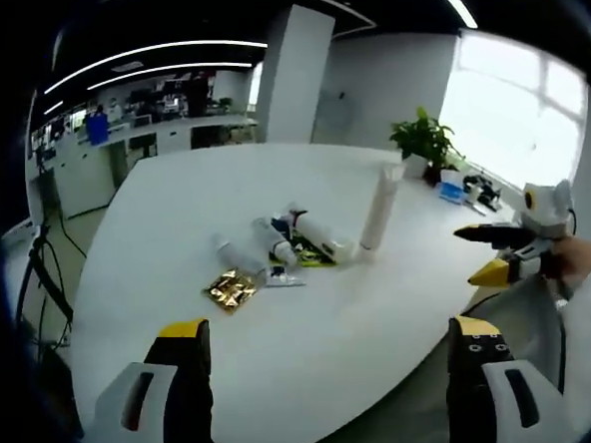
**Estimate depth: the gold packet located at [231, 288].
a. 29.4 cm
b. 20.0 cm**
a

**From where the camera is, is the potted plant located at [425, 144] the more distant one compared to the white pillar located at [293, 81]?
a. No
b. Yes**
a

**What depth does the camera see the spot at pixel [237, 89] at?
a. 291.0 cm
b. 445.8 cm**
b

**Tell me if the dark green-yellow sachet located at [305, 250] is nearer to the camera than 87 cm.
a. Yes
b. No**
a

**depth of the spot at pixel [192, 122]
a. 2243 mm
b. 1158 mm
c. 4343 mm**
a

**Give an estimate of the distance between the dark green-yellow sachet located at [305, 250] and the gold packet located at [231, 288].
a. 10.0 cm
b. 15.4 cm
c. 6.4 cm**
b

